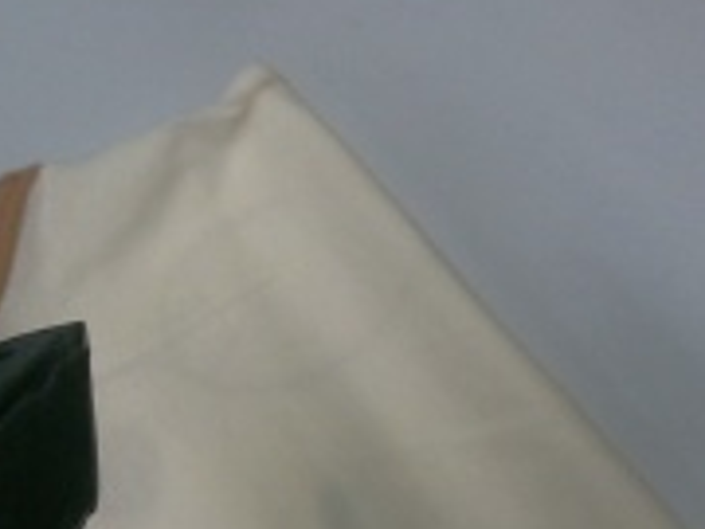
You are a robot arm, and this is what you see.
Along the camera's optical axis, how much farther is the spot at pixel (264, 72) than the spot at pixel (229, 331)?
[1] 1.7 centimetres
[2] 4.9 centimetres
[3] 2.9 centimetres
[4] 1.0 centimetres
[2] 4.9 centimetres
What's the camera's distance to the spot at pixel (260, 9)?
[1] 15.9 centimetres
[2] 9.0 centimetres
[3] 28.0 centimetres
[4] 49.3 centimetres
[3] 28.0 centimetres
Is the spot at pixel (213, 41) out past 10 centimetres from the camera?
[1] No
[2] Yes
[2] Yes
How far back from the lens is the spot at pixel (272, 338)?
[1] 11.7 centimetres
[2] 21.5 centimetres
[2] 21.5 centimetres
